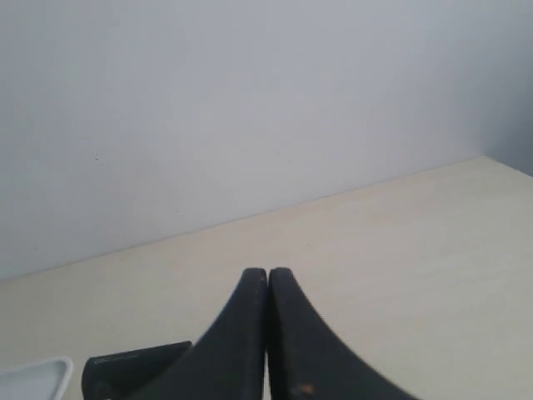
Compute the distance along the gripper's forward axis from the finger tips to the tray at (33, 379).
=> About 23.9 centimetres along the axis.
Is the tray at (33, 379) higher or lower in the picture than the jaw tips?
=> In the picture, the tray at (33, 379) appears lower than the jaw tips.
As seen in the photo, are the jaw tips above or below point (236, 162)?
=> In the photo, the jaw tips are below point (236, 162).
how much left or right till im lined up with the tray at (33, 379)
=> Estimate: 24.2 centimetres left.
